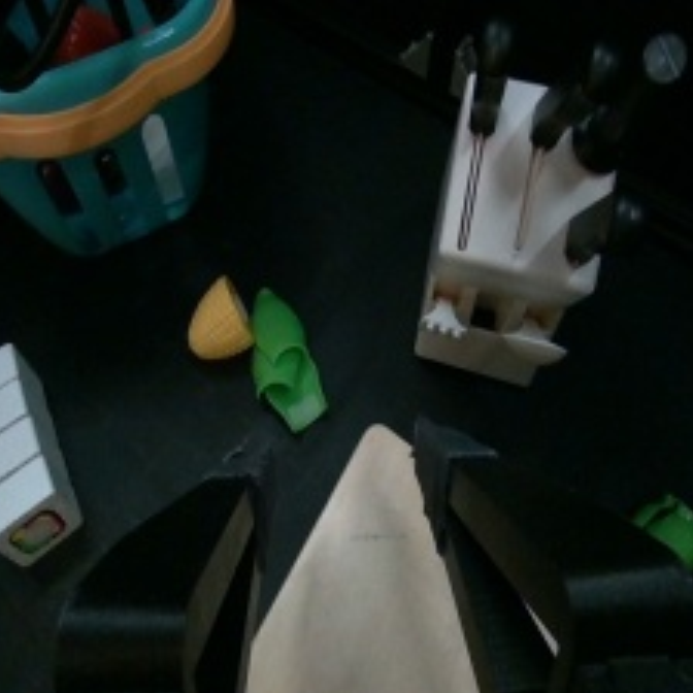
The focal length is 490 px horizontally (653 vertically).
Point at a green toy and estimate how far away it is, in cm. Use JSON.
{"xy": [273, 344], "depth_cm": 30.0}
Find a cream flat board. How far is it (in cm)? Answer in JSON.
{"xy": [378, 632], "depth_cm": 15.7}
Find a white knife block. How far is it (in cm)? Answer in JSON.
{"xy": [515, 233], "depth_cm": 21.9}
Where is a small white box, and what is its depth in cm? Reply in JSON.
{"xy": [10, 456], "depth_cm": 26.3}
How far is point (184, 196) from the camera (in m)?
0.350
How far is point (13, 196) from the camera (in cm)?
28.8
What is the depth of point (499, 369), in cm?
29.8
